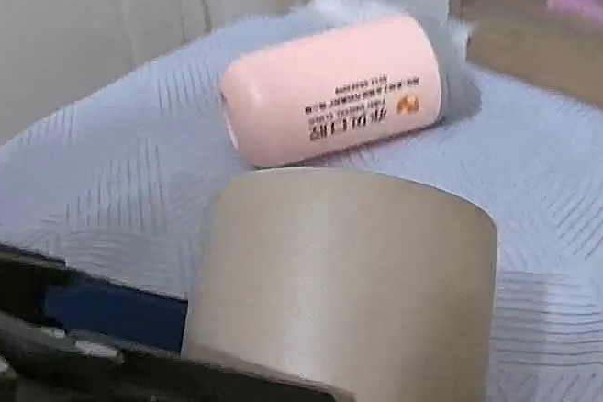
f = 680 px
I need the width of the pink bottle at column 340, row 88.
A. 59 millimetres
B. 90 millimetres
A

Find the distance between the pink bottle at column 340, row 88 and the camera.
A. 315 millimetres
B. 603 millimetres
A

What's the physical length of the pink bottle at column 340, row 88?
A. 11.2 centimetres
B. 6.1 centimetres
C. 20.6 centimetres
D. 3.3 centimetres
A

